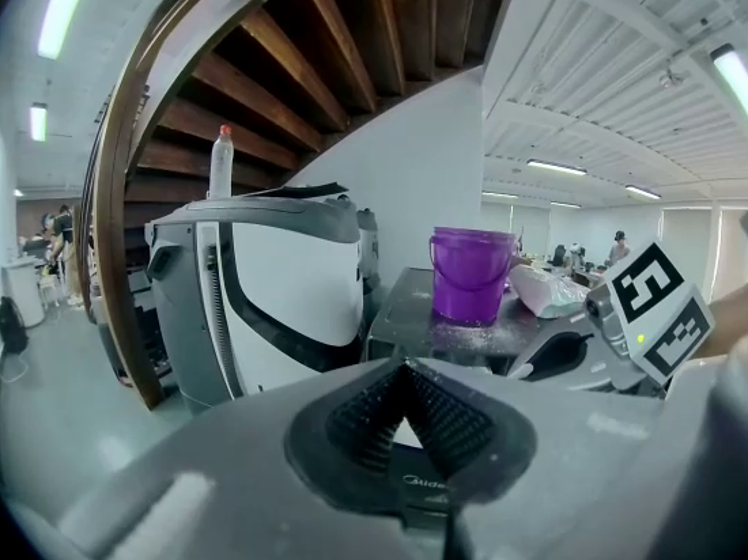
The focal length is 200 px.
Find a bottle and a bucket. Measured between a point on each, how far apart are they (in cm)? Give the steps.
Bottle: pixel (221, 161), depth ≈ 45.8 cm
Bucket: pixel (472, 272), depth ≈ 33.8 cm
Offset across the image ≈ 71.7 cm
Depth offset = 45.8 - 33.8 = 12.0 cm
Total distance = √(offset across the image² + depth offset²) = √(71.7² + 12.0²) = 72.7 cm
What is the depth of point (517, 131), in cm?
241.4
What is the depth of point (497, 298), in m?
0.357
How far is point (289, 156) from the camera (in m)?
1.451
